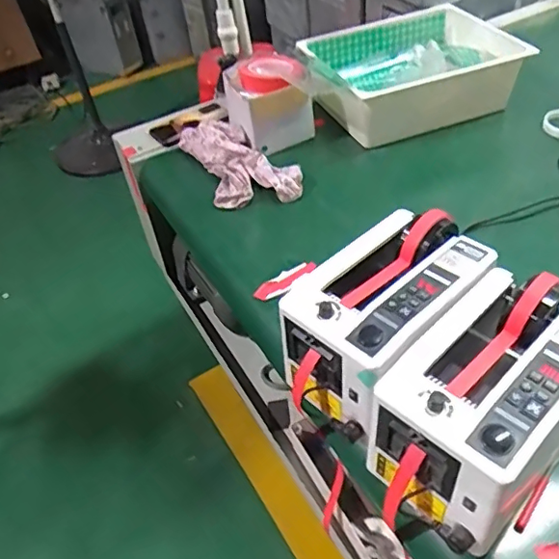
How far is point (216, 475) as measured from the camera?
139.2 centimetres

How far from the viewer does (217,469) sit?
54.87 inches

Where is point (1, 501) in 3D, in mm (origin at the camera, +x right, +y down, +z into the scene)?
(-678, 542, 1354)

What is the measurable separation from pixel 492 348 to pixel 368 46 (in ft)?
2.817

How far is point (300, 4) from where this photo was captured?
2.323m

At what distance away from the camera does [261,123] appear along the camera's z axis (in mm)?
1002

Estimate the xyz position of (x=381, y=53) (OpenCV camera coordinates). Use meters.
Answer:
(0.218, -0.485, 1.193)

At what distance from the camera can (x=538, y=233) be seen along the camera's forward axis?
81.3cm

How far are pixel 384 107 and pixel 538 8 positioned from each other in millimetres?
776

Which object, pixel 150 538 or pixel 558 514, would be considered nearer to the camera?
pixel 558 514

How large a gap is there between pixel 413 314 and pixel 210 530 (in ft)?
3.490

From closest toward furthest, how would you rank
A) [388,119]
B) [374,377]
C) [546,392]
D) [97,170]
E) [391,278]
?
[546,392] < [374,377] < [391,278] < [388,119] < [97,170]

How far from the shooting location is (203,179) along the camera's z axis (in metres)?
1.018

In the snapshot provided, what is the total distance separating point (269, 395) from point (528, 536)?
0.588 metres

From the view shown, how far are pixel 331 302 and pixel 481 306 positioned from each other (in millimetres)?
148

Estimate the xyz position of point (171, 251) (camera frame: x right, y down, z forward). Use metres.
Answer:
(-0.247, -0.065, 1.264)

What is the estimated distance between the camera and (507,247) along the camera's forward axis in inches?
31.12

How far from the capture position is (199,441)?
1.424 metres

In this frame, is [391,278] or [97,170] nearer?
[391,278]

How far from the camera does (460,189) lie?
0.897 m

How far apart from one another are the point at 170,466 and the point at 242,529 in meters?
0.236

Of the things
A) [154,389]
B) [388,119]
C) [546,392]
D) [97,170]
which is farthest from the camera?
[97,170]
